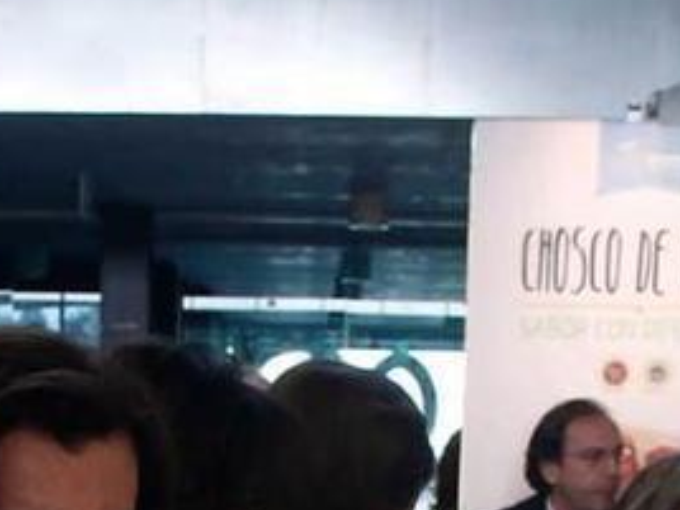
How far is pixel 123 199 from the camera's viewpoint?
20.5 ft

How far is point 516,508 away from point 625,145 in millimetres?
1104

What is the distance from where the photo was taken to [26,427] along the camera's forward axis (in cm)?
96

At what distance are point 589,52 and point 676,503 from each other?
174 centimetres

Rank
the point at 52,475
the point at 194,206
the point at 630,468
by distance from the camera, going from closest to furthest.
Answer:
1. the point at 52,475
2. the point at 630,468
3. the point at 194,206

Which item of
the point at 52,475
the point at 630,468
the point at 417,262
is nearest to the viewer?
the point at 52,475

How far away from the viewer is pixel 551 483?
126 inches

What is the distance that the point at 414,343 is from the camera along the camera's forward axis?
29.4 feet

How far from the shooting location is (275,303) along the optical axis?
9777 mm

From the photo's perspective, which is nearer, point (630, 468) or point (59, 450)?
point (59, 450)

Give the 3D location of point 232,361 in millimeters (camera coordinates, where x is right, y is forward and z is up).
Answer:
(-170, 1670, -164)

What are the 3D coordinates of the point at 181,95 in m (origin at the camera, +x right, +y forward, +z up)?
(-0.56, 3.75, 0.55)

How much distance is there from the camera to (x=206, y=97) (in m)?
3.76

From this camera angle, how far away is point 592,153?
329 cm

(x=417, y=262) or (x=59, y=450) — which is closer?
(x=59, y=450)

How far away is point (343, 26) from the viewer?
3.87 m

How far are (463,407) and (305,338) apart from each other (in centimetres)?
630

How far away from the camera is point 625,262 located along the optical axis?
3310 mm

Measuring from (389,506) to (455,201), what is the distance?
4404 mm

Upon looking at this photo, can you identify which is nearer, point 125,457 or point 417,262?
point 125,457

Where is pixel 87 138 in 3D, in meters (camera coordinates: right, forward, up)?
(-1.04, 4.36, 0.47)

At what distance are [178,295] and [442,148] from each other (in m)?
4.02

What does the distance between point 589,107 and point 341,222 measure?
320 centimetres
